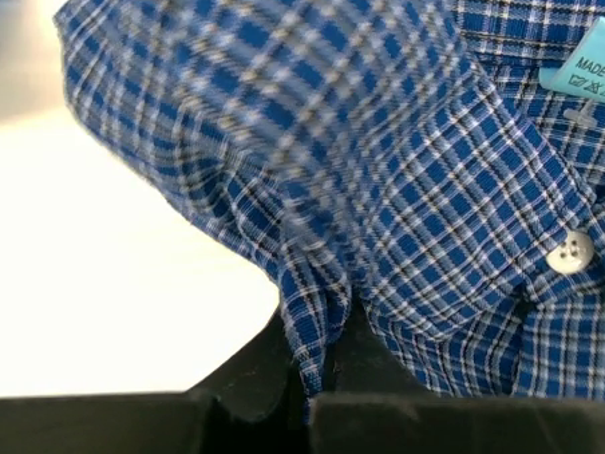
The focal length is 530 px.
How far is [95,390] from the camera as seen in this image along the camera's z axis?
0.682 feet

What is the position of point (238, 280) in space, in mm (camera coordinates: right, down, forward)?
(-22, 19, 186)

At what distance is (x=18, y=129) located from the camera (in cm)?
18.5

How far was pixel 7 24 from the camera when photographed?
176 millimetres

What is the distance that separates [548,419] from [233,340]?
17.0 centimetres

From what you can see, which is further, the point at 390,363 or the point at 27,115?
the point at 27,115

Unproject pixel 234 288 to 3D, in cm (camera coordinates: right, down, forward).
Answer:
(-2.3, 2.2, 18.7)

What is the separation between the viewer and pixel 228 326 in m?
0.192

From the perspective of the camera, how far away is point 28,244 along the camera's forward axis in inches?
7.73

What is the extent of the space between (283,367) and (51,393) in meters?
0.162

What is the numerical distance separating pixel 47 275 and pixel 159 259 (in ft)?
0.146

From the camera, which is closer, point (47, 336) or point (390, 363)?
point (390, 363)

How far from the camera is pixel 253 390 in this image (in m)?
0.077

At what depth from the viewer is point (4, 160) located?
0.620 ft

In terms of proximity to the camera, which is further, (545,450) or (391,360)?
(391,360)

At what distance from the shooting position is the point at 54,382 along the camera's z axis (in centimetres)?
21.0
